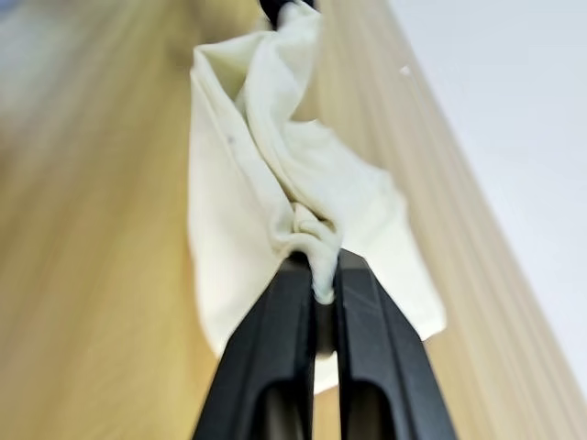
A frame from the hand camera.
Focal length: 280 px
Input: Tell me whether the spot at pixel (126,32) is closer to the camera than the spot at pixel (304,313).
(A) No (B) Yes
Output: A
Input: Tell me whether the spot at pixel (113,84) is closer to the camera than the spot at pixel (204,274).
(A) Yes (B) No
Output: B
Input: Tell me whether the spot at pixel (222,280) is closer to the camera than the spot at pixel (156,49).
(A) No (B) Yes
Output: B
Input: The spot at pixel (542,363) is how far from the camera?
(A) 258 mm (B) 407 mm
Output: B
